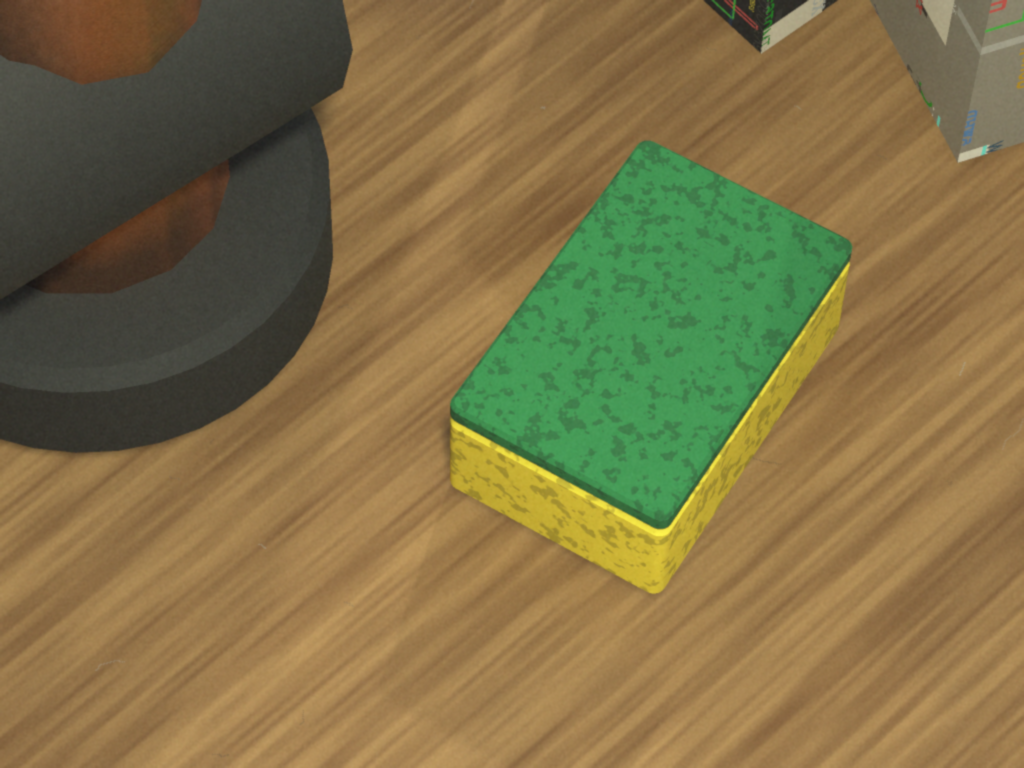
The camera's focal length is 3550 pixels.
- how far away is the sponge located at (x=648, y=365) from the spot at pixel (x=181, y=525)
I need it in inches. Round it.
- 5 in
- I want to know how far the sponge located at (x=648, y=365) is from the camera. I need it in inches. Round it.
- 32 in
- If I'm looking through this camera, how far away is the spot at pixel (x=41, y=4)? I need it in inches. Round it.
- 28 in
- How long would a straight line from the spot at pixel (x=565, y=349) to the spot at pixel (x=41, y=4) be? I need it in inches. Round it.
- 6 in
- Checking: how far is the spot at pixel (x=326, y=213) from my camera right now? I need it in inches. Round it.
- 33 in
